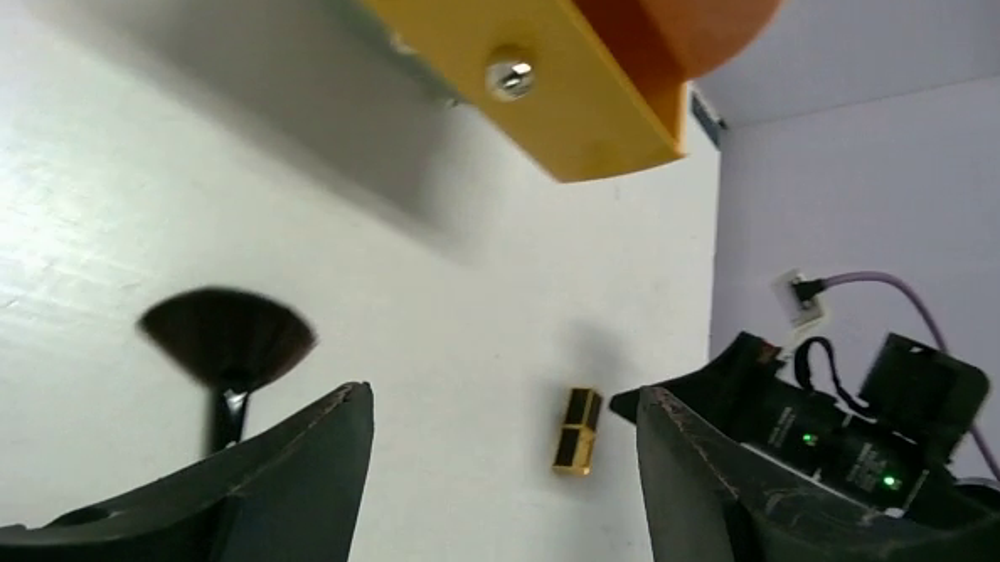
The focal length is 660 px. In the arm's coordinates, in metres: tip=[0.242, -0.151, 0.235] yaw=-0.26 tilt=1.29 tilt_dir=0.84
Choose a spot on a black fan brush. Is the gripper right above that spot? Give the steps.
Black fan brush: at (238, 340)
Going straight down, the gripper lands at: (69, 406)
Gap right in the picture ≈ 0.065 m
Gap up in the picture ≈ 0.033 m
Picture right, in the arm's axes = (cos(yaw), sin(yaw)) = (cos(-0.26), sin(-0.26)) = (0.966, -0.257)
Picture up, in the arm's axes = (-sin(yaw), cos(yaw)) = (0.257, 0.966)
Move = gap right · picture right + gap up · picture up = 0.065 · (0.966, -0.257) + 0.033 · (0.257, 0.966) = (0.071, 0.015) m
New position = tip + move = (0.242, -0.151) + (0.071, 0.015) = (0.313, -0.136) m
Length of the move = √(0.071² + 0.015²) = 0.073 m
Lined up (within 0.02 m)? 0.073 ≥ 0.02, so no
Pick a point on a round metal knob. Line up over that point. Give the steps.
Round metal knob: at (510, 74)
Going straight down, the gripper lands at: (69, 406)
Gap right in the picture ≈ 0.099 m
Gap up in the picture ≈ 0.144 m
Picture right, in the arm's axes = (cos(yaw), sin(yaw)) = (cos(-0.26), sin(-0.26)) = (0.966, -0.257)
Picture up, in the arm's axes = (-sin(yaw), cos(yaw)) = (0.257, 0.966)
Move = gap right · picture right + gap up · picture up = 0.099 · (0.966, -0.257) + 0.144 · (0.257, 0.966) = (0.133, 0.114) m
New position = tip + move = (0.242, -0.151) + (0.133, 0.114) = (0.375, -0.037) m
Length of the move = √(0.133² + 0.114²) = 0.175 m
Already lined up (within 0.02 m)? 0.175 ≥ 0.02, so no
